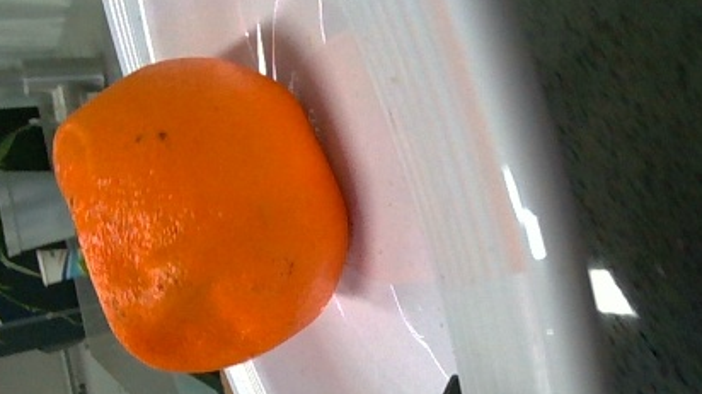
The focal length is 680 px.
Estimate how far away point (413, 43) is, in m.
0.06
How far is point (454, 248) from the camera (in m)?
0.07
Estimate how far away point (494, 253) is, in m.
0.06
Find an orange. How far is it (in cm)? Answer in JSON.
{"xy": [195, 176], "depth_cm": 13.8}
